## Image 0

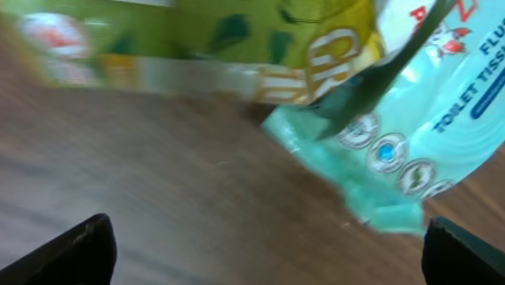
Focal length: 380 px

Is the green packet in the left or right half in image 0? Right
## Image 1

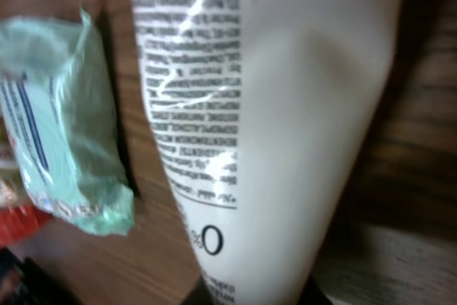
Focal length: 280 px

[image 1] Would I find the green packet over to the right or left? Left
